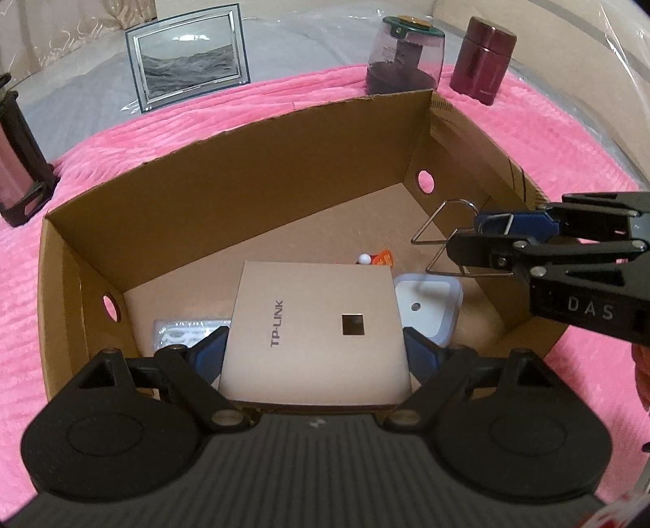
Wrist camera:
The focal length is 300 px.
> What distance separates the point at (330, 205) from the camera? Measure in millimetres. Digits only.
309
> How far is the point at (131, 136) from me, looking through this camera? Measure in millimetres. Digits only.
376
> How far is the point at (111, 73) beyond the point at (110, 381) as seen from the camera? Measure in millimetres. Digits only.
491
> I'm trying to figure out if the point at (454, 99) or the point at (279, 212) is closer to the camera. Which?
point at (279, 212)
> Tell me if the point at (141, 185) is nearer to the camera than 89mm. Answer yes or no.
No.
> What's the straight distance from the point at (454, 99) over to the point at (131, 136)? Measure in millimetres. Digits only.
578
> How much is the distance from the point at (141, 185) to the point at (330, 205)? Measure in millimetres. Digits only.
187
